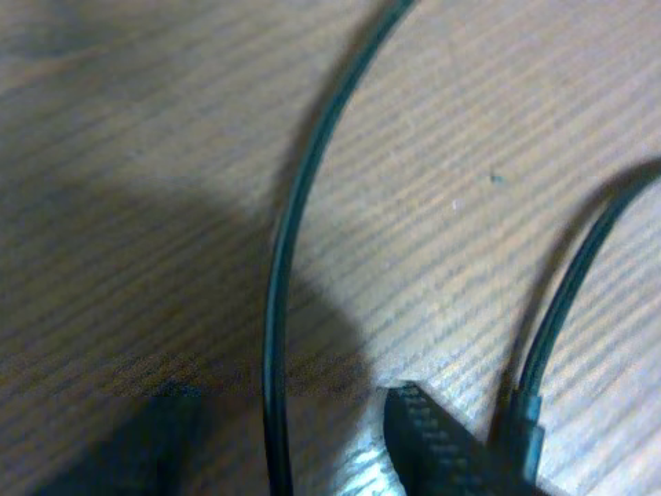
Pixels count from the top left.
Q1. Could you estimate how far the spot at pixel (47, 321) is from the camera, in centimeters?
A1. 9.2 cm

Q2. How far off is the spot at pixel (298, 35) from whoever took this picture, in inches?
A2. 4.6 in

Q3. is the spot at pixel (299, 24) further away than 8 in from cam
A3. no

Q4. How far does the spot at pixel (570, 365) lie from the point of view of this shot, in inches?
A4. 4.9 in

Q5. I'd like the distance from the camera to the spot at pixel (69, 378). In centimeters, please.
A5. 9.2 cm

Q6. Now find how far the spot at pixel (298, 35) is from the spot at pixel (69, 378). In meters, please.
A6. 0.100 m

